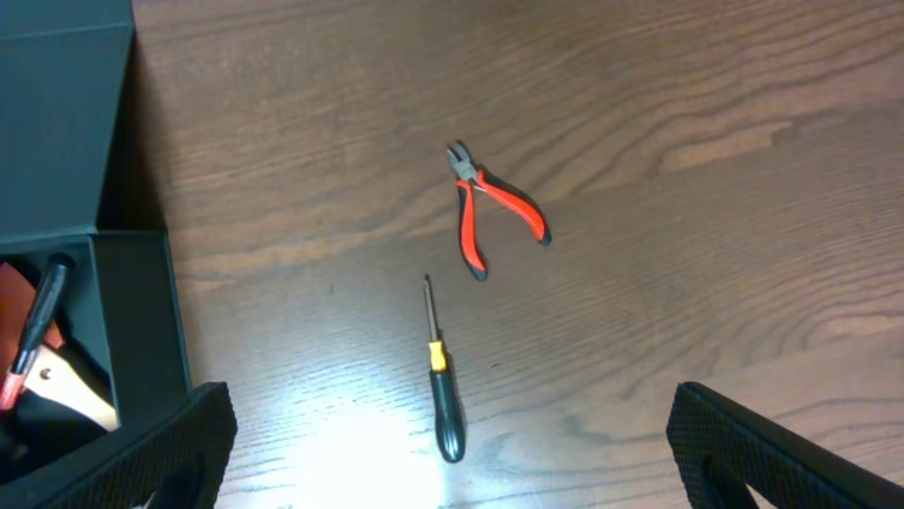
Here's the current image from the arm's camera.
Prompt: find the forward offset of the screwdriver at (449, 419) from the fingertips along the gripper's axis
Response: 20.8 cm.

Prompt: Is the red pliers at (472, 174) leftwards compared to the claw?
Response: No.

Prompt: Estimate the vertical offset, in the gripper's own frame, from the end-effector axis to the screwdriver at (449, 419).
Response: 20.4 cm down.

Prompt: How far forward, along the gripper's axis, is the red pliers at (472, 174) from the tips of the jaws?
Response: 28.6 cm.

